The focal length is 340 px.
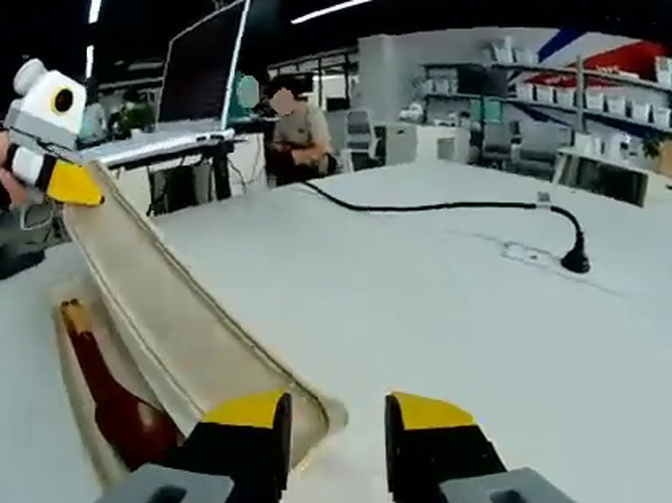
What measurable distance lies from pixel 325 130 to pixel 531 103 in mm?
3486

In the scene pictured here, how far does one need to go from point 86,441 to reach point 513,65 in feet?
17.570

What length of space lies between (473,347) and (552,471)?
109 millimetres

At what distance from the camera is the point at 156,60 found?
452.4 centimetres

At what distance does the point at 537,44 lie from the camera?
3.602 meters

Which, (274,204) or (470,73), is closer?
(274,204)

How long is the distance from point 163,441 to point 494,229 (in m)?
0.446

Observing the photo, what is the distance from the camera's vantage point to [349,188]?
641 millimetres

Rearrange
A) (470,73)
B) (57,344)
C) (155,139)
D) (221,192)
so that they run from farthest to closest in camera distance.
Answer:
(470,73) → (221,192) → (155,139) → (57,344)

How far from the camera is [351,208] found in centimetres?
51.1

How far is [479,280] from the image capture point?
0.304m

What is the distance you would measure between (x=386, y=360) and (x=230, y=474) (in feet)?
0.526

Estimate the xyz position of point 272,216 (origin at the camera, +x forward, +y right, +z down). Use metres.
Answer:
(0.488, -0.093, -0.052)

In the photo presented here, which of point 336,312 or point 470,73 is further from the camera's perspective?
point 470,73

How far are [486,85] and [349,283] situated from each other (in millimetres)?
3671

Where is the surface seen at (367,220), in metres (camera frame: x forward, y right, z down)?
(0.464, 0.043, -0.042)

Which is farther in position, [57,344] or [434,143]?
[434,143]

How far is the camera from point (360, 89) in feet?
17.410

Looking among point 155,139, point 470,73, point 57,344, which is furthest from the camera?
point 470,73

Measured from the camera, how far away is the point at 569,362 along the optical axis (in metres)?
0.188

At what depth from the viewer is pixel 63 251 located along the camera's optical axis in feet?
1.194

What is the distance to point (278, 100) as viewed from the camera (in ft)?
6.997

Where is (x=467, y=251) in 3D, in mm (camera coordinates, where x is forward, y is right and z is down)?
(365, 149, 1)
